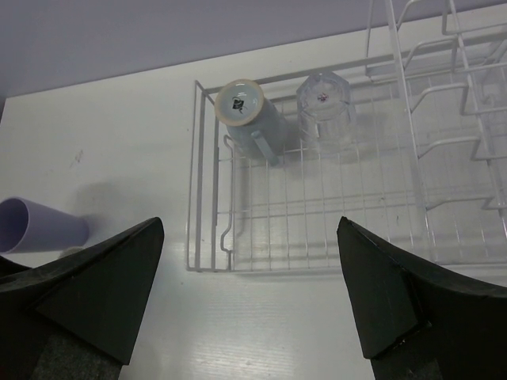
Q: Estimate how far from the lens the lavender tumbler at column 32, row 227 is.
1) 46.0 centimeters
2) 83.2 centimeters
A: 1
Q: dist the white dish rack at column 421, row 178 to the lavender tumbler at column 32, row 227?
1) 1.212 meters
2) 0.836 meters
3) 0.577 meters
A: 3
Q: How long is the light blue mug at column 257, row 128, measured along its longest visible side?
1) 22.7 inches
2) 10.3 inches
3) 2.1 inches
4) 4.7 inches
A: 4
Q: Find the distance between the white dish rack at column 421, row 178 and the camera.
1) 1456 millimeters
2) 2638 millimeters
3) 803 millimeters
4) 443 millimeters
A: 4
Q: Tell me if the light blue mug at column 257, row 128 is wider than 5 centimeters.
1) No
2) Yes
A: 2
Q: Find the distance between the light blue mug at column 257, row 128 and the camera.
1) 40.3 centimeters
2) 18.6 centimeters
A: 1
